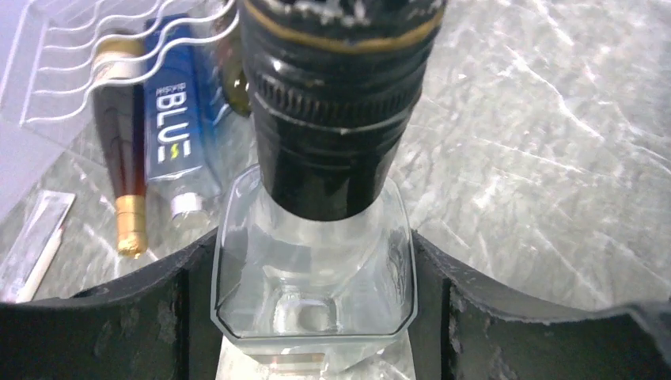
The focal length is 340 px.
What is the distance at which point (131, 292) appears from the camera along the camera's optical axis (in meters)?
0.076

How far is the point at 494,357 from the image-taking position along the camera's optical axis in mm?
63

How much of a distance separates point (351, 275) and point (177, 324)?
5.4cm

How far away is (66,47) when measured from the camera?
17.45 inches

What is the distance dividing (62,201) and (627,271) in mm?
641

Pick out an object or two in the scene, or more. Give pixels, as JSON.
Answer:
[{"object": "small clear bottle", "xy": [316, 261]}]

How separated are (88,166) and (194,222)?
9.75 inches

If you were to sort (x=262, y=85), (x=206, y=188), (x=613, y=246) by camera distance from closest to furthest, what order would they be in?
(x=262, y=85)
(x=613, y=246)
(x=206, y=188)

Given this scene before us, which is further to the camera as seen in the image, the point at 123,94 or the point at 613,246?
the point at 123,94

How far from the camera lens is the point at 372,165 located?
0.080m

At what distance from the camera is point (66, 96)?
1.331 ft

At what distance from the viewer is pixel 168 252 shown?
1.246 ft

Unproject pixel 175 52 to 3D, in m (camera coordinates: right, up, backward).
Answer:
(-0.193, 0.169, -0.412)

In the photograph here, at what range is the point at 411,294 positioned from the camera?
12.2 centimetres

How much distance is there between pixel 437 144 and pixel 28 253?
0.545 meters

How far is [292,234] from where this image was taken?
0.105 metres

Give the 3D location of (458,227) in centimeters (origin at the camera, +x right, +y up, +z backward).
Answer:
(10.2, -2.9, -28.2)

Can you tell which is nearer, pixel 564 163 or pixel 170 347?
pixel 170 347
